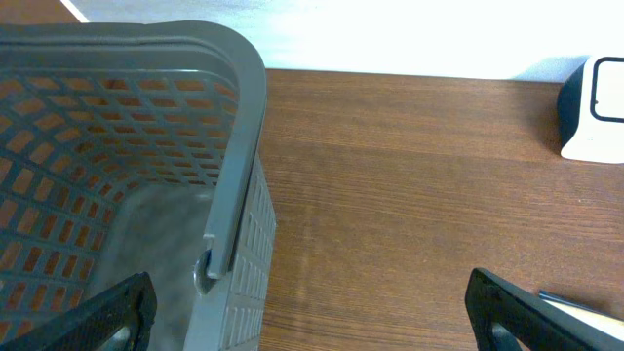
Q1. How far from the camera would you say the spot at x=353, y=146 is? Report lengths in millimeters.
A1. Roughly 503 millimetres.

Q2. How far from the camera would you say the spot at x=552, y=290 is? Report lengths in millimeters.
A2. Roughly 388 millimetres.

Q3. How far from the camera would you say the spot at x=31, y=123 is? Report lengths in millimeters.
A3. Roughly 338 millimetres.

Q4. How far from the camera would you say the spot at x=368, y=205 is? Report lengths in millimeters.
A4. Roughly 460 millimetres.

